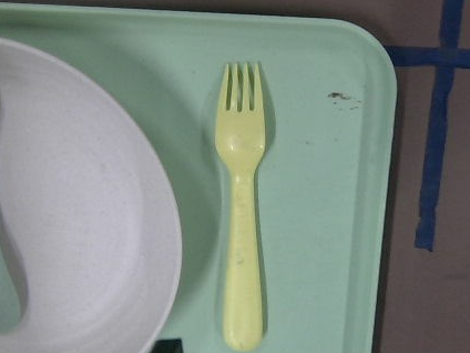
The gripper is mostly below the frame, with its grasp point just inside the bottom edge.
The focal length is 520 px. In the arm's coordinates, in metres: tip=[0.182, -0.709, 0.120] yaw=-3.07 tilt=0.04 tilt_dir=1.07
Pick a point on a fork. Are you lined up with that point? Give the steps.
Fork: pixel (238, 114)
Going straight down, the gripper lands at: (328, 240)
Gap right in the picture ≈ -0.044 m
Gap up in the picture ≈ 0.069 m
Picture right, in the arm's axes = (cos(yaw), sin(yaw)) = (cos(-3.07), sin(-3.07)) = (-0.997, -0.072)
Picture up, in the arm's axes = (-sin(yaw), cos(yaw)) = (0.072, -0.997)
Move = gap right × picture right + gap up × picture up = -0.044 × (-0.997, -0.072) + 0.069 × (0.072, -0.997) = (0.049, -0.066) m
Goal = tip + move = (0.182, -0.709) + (0.049, -0.066) = (0.231, -0.775) m
Distance to move = √(0.049² + (-0.066)²) = 0.082 m
Lined up (within 0.02 m)? 0.082 ≥ 0.02, so no
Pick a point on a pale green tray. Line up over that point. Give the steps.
Pale green tray: pixel (157, 59)
Going straight down, the gripper lands at: (328, 240)
Gap right in the picture ≈ -0.085 m
Gap up in the picture ≈ 0.098 m
Picture right, in the arm's axes = (cos(yaw), sin(yaw)) = (cos(-3.07), sin(-3.07)) = (-0.997, -0.072)
Picture up, in the arm's axes = (-sin(yaw), cos(yaw)) = (0.072, -0.997)
Move = gap right × picture right + gap up × picture up = -0.085 × (-0.997, -0.072) + 0.098 × (0.072, -0.997) = (0.092, -0.092) m
Goal = tip + move = (0.182, -0.709) + (0.092, -0.092) = (0.274, -0.801) m
Distance to move = √(0.092² + (-0.092)²) = 0.130 m
Already lined up (within 0.02 m)? 0.130 ≥ 0.02, so no
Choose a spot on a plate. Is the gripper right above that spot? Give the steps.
Plate: pixel (89, 211)
Going straight down, the gripper lands at: (328, 240)
Gap right in the picture ≈ -0.128 m
Gap up in the picture ≈ 0.019 m
Picture right, in the arm's axes = (cos(yaw), sin(yaw)) = (cos(-3.07), sin(-3.07)) = (-0.997, -0.072)
Picture up, in the arm's axes = (-sin(yaw), cos(yaw)) = (0.072, -0.997)
Move = gap right × picture right + gap up × picture up = -0.128 × (-0.997, -0.072) + 0.019 × (0.072, -0.997) = (0.129, -0.010) m
Goal = tip + move = (0.182, -0.709) + (0.129, -0.010) = (0.311, -0.719) m
Distance to move = √(0.129² + (-0.010)²) = 0.129 m
Lined up (within 0.02 m)? 0.129 ≥ 0.02, so no
